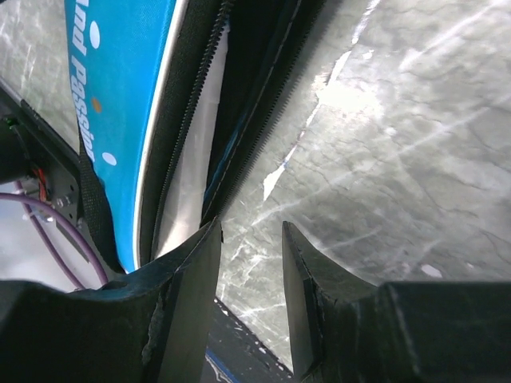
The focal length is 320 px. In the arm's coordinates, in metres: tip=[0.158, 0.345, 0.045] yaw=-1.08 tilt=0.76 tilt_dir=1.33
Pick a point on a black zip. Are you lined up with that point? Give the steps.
Black zip: pixel (222, 16)
Where the gripper would land if lowered vertically: (285, 205)
Error right in the image ~ 0.003 m
Error up in the image ~ 0.088 m
Image right, in the arm's axes = (cos(yaw), sin(yaw)) = (cos(-1.08), sin(-1.08)) = (0.471, -0.882)
Image up, in the arm's axes = (-sin(yaw), cos(yaw)) = (0.882, 0.471)
Move = error right * image right + error up * image up = 0.003 * (0.471, -0.882) + 0.088 * (0.882, 0.471) = (0.079, 0.039) m
Goal = tip + move = (0.158, 0.345) + (0.079, 0.039) = (0.237, 0.384) m
Length of the move = sqrt(0.079**2 + 0.039**2) = 0.088 m
Lined up (within 0.02 m)? 0.088 >= 0.02, so no
